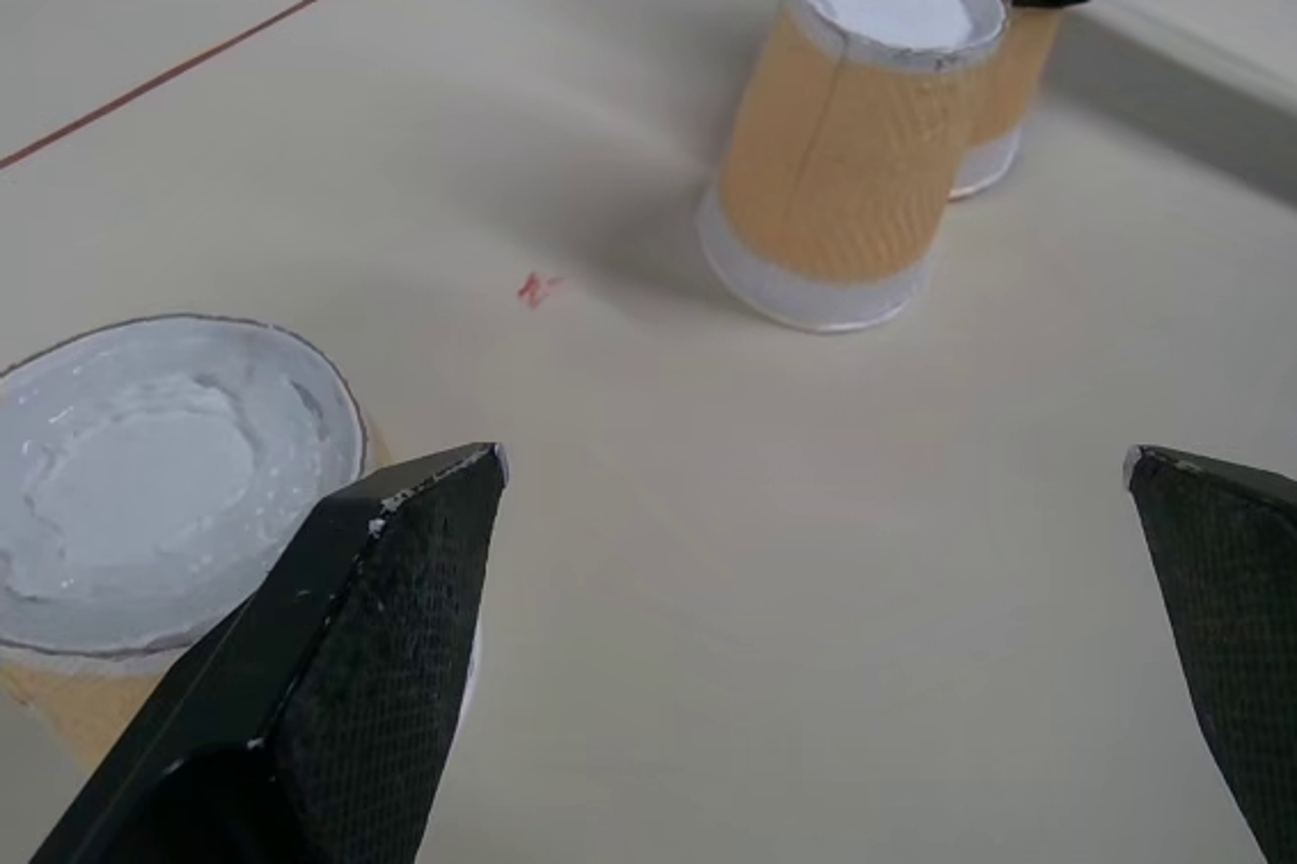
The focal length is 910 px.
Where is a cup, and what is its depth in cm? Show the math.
Pixel: (828, 198)
Edges: (747, 91), (955, 171)
Size in the image = √((955 - 747)² + (171 - 91)²) = 223 px
Actual size ≈ 5.9 cm
Depth = focal length · actual size / size in the image = 910 · 5.9 / 223 = 24.1 cm
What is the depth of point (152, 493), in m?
0.12
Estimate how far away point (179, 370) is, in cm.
13.2
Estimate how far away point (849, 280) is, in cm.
25.7
